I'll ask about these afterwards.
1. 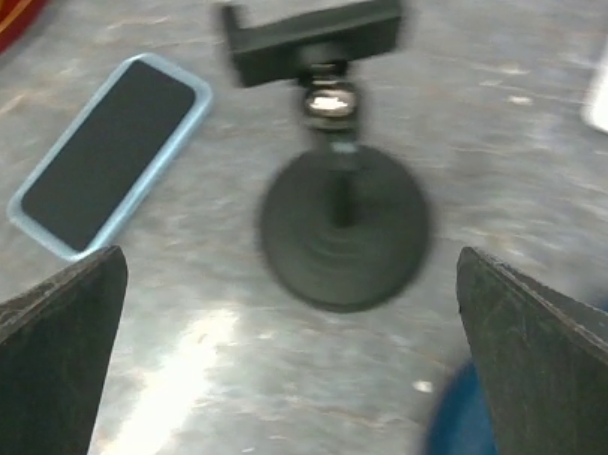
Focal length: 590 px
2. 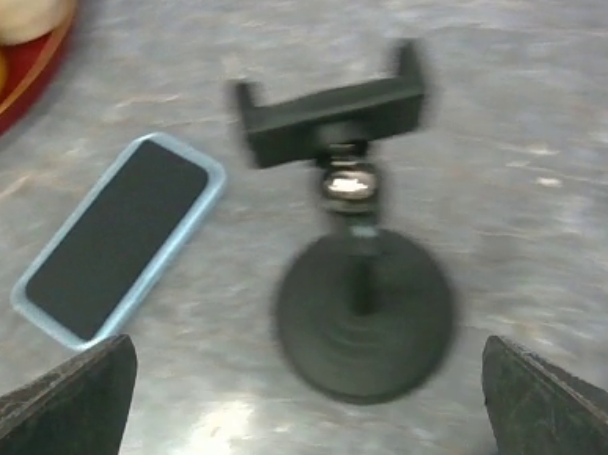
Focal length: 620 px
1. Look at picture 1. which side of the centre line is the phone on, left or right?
left
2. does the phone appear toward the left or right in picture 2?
left
